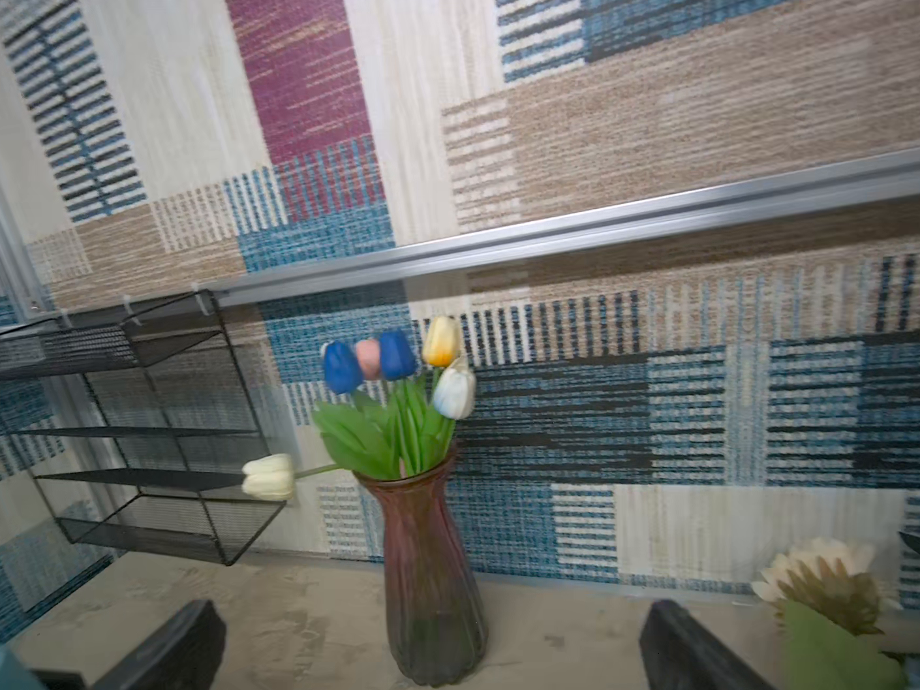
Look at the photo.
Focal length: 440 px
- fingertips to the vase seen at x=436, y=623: 36.2 centimeters
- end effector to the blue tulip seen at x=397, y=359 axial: 30.9 centimeters
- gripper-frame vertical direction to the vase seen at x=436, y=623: down
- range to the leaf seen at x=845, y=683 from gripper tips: 38.1 centimeters
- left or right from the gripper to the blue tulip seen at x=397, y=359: left
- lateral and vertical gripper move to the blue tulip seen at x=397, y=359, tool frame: left by 2.8 centimeters and down by 7.9 centimeters
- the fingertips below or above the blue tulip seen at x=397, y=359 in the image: below
